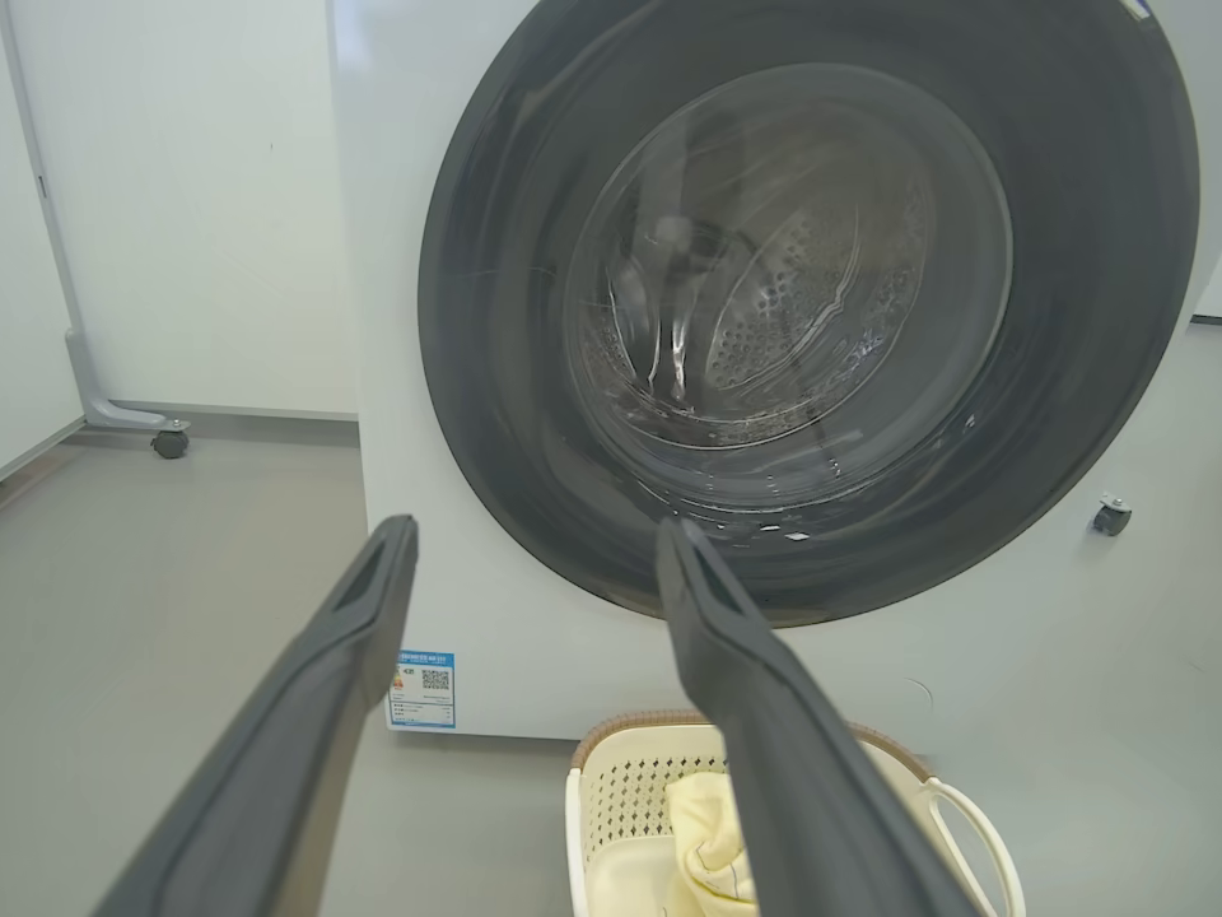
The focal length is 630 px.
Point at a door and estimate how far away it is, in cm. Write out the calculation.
Position in the image: (511, 255)
Edges: (419, 313), (1176, 313)
Apparent size = 1176 - 419 = 757 px
Real size: about 47.3 cm
Depth = focal length * real size / apparent size = 630 * 47.3 / 757 = 39.4 cm
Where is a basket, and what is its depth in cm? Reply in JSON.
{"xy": [615, 790], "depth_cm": 52.3}
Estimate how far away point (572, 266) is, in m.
0.42
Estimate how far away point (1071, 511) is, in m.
0.49
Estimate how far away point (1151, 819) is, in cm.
59.8
